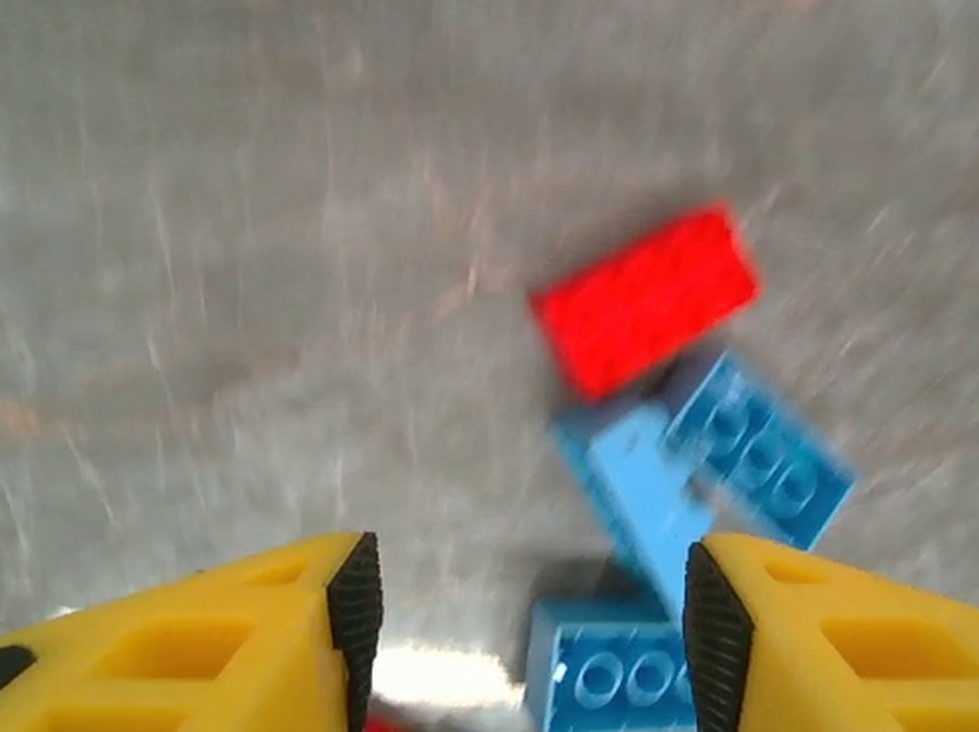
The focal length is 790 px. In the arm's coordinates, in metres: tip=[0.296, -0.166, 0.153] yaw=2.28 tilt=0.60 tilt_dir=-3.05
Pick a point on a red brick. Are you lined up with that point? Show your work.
Red brick: at (647, 299)
Going straight down, the gripper lands at: (362, 419)
Gap right in the picture ≈ 0.078 m
Gap up in the picture ≈ 0.032 m
Picture right, in the arm's axes = (cos(yaw), sin(yaw)) = (cos(2.28), sin(2.28)) = (-0.651, 0.759)
Picture up, in the arm's axes = (-sin(yaw), cos(yaw)) = (-0.759, -0.651)
Move = gap right · picture right + gap up · picture up = 0.078 · (-0.651, 0.759) + 0.032 · (-0.759, -0.651) = (-0.075, 0.038) m
Goal = tip + move = (0.296, -0.166) + (-0.075, 0.038) = (0.221, -0.128) m
Distance to move = √((-0.075)² + 0.038²) = 0.084 m
Lined up (within 0.02 m)? 0.084 ≥ 0.02, so no
